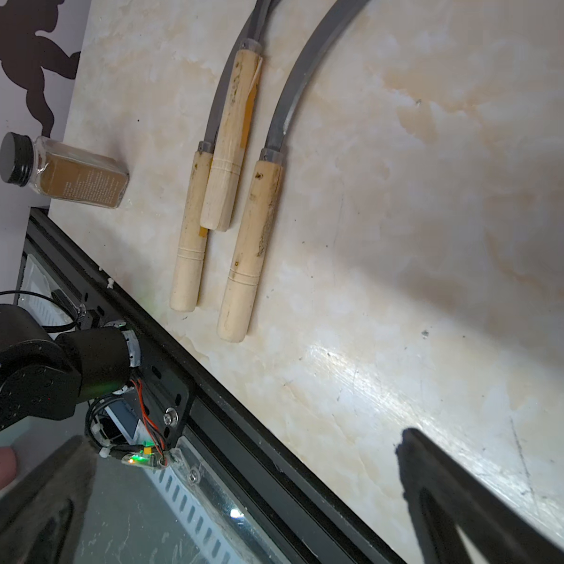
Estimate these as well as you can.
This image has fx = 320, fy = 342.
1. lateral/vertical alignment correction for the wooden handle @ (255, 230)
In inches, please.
0.2 inches right and 0.4 inches up.
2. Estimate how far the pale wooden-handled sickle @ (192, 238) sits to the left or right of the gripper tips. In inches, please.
1.9 inches left.
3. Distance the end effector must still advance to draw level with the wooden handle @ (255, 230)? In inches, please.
6.2 inches.
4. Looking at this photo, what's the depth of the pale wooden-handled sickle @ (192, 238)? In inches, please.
10.6 inches.
